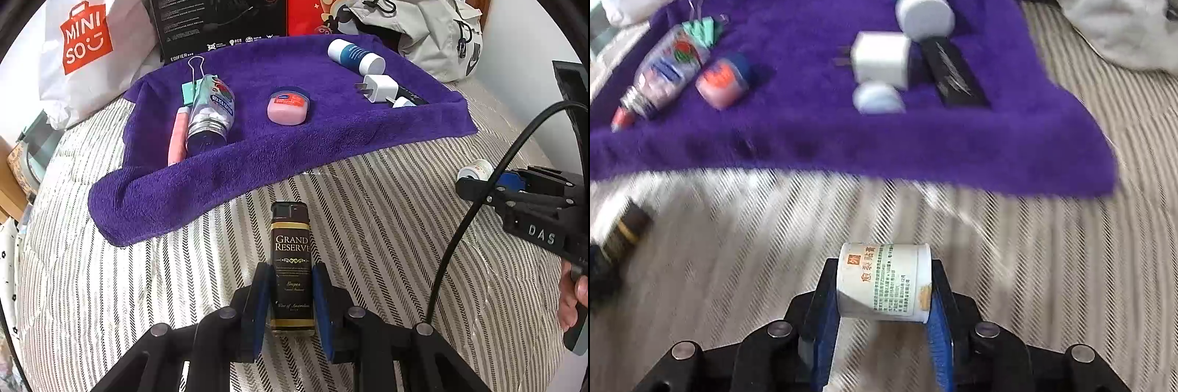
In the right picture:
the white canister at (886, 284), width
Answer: 3.1 cm
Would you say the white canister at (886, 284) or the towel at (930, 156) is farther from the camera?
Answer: the towel
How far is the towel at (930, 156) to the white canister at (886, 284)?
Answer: 6.0 cm
